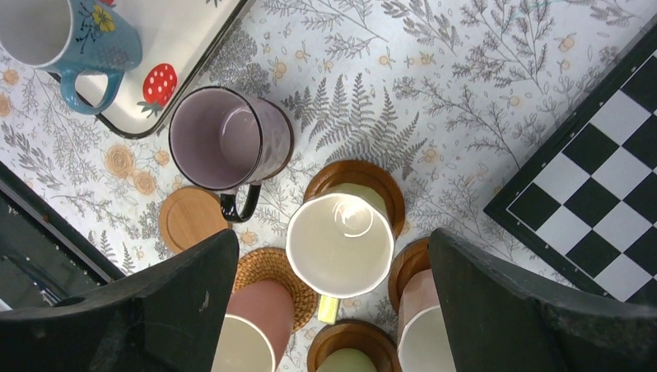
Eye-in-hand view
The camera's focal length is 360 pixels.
[request] Which of the woven coaster at (272, 266) and the cream cup at (339, 245) is at the greater distance from the camera?
[a] the cream cup
[b] the woven coaster
[reply] b
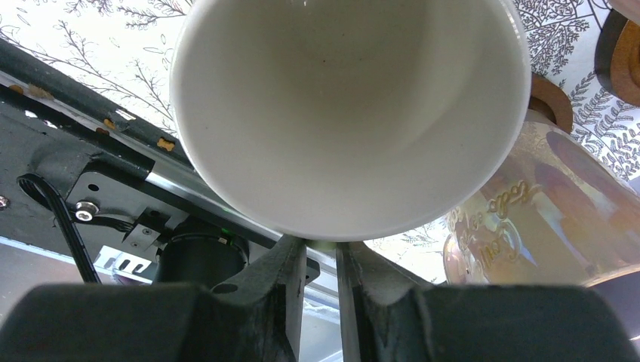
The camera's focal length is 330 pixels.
[request] Which of the spot at (199, 283) and the glossy patterned cup at (536, 204) is at the greater distance from the camera?
[a] the spot at (199, 283)
[b] the glossy patterned cup at (536, 204)
[reply] a
